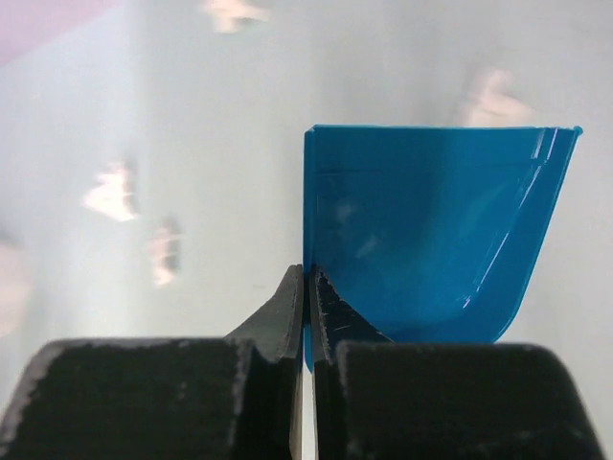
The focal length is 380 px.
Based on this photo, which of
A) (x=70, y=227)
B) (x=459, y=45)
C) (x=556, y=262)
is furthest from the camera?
(x=70, y=227)

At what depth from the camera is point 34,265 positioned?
1.884 feet

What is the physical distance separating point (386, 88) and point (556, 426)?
0.380 m

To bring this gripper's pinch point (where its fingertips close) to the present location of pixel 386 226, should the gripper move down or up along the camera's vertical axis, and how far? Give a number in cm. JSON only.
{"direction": "up", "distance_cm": 2.0}

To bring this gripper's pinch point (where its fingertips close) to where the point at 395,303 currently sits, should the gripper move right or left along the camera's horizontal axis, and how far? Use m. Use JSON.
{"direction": "right", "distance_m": 0.047}

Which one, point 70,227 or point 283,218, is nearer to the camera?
point 283,218

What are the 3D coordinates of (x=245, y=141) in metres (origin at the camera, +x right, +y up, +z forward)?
(-0.076, 0.106, 0.434)

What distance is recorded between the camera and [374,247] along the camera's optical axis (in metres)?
0.195

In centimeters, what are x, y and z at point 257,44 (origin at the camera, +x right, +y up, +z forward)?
(-6.3, 22.2, 44.0)

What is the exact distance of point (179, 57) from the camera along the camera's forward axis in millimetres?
488

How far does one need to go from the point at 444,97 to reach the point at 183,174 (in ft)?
1.028

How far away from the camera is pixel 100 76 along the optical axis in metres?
0.551

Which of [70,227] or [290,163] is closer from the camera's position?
[290,163]

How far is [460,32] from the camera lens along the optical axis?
34.7 cm

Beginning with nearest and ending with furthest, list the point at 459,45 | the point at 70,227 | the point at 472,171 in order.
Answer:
the point at 472,171, the point at 459,45, the point at 70,227

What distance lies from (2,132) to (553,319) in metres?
0.845

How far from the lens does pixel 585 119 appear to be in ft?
0.987

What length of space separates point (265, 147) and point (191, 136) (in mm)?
112

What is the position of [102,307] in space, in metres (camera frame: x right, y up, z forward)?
(-0.285, -0.102, 0.506)

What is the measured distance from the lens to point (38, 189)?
1.931 ft

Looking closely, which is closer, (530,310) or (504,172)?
(504,172)

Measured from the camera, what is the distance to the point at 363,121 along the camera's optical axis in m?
0.379

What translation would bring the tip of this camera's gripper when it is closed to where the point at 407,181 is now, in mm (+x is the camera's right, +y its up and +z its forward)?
(50, 42, 38)

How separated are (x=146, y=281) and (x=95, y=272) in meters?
0.098

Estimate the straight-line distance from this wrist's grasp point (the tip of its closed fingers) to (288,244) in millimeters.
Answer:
251

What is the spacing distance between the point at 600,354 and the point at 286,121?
354 millimetres

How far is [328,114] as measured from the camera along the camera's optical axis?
394 millimetres
